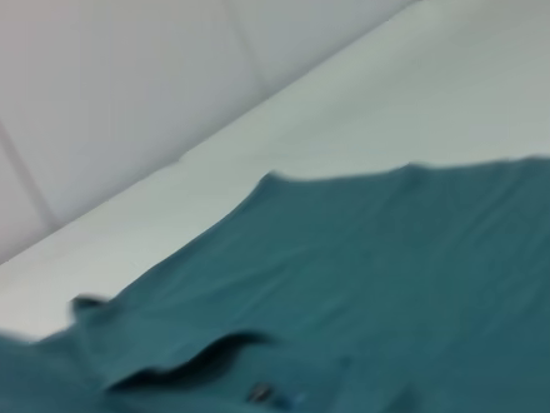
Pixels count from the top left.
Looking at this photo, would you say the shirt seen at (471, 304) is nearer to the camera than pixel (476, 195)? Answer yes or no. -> Yes
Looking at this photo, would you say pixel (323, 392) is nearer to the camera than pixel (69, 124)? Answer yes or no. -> Yes
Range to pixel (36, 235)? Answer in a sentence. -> That's 97.9cm.
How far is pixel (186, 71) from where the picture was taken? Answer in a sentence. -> It's 109.5cm away.
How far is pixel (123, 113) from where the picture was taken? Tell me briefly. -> Close to 104.0cm.
